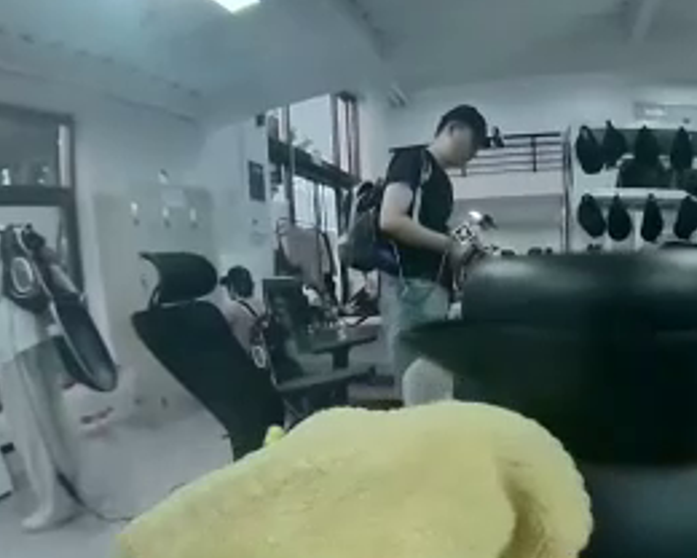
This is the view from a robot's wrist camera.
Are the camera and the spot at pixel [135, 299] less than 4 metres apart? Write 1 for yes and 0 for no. 1
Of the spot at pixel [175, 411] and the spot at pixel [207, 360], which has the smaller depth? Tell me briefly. The nearer one is the spot at pixel [207, 360].
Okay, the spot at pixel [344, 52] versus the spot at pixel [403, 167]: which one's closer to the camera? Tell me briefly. The spot at pixel [403, 167], I think.
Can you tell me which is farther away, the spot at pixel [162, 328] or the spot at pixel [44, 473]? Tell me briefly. The spot at pixel [44, 473] is farther.
